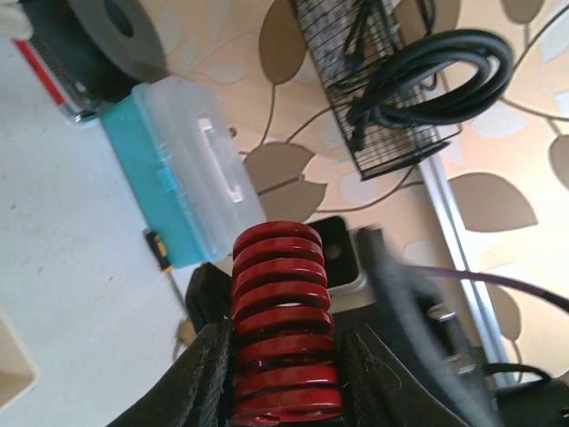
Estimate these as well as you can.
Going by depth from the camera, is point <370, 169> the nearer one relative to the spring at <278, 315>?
No.
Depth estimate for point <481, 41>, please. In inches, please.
13.8
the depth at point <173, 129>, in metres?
0.480
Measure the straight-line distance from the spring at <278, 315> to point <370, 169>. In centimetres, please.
45.4
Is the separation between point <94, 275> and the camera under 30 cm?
No.
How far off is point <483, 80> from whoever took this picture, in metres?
0.412
